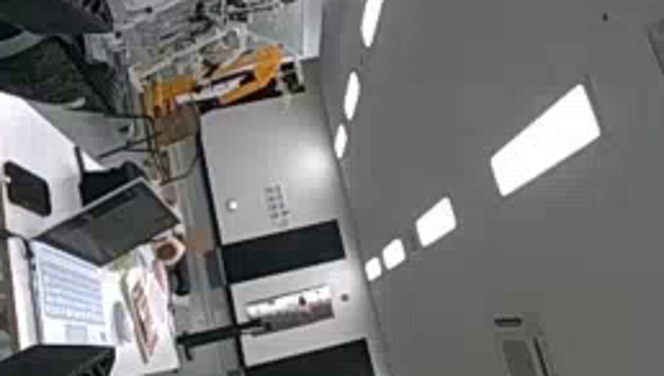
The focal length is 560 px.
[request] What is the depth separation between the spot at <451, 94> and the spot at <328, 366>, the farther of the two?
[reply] 3.88m
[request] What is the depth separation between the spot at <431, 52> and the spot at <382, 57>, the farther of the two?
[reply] 1.31m
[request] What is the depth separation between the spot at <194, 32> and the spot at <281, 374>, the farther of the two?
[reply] 3.23m
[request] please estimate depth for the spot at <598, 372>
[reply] 3.10m
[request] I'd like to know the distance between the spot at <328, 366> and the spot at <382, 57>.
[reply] 4.66m
